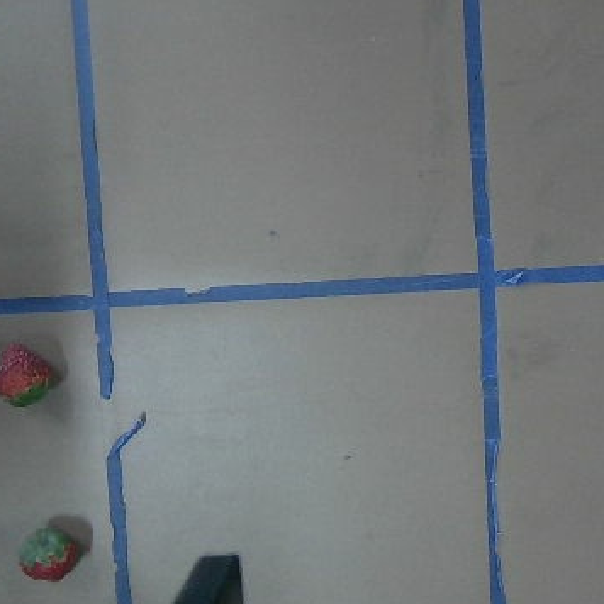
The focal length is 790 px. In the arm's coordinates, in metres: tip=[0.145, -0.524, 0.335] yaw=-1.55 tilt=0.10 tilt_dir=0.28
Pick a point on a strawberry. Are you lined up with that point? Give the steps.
Strawberry: pixel (26, 377)
Spot straight below the gripper: (457, 372)
Error right in the image ≈ -0.269 m
Error up in the image ≈ 0.004 m
Image right, in the arm's axes = (cos(yaw), sin(yaw)) = (cos(-1.55), sin(-1.55)) = (0.021, -1.000)
Image up, in the arm's axes = (-sin(yaw), cos(yaw)) = (1.000, 0.021)
Move = error right · image right + error up · image up = -0.269 · (0.021, -1.000) + 0.004 · (1.000, 0.021) = (-0.002, 0.269) m
Goal = tip + move = (0.145, -0.524) + (-0.002, 0.269) = (0.143, -0.255) m
Length of the move = √((-0.002)² + 0.269²) = 0.269 m
Lined up (within 0.02 m)? 0.269 ≥ 0.02, so no
